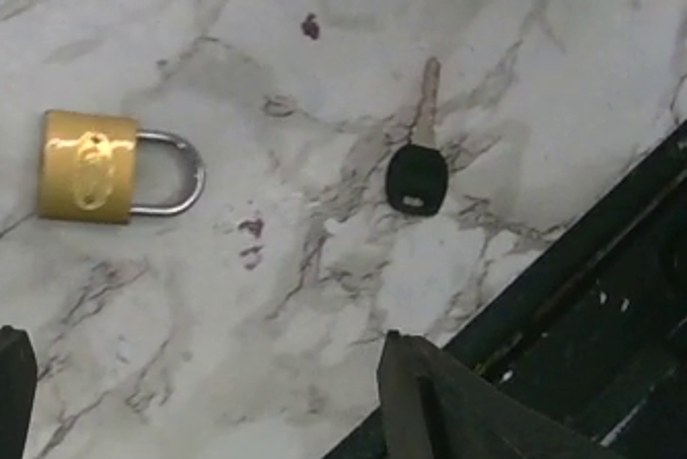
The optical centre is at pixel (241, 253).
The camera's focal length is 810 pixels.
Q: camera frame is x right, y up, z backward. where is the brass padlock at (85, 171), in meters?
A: -0.052, 0.027, -0.271
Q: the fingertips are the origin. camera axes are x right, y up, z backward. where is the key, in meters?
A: 0.078, 0.051, -0.174
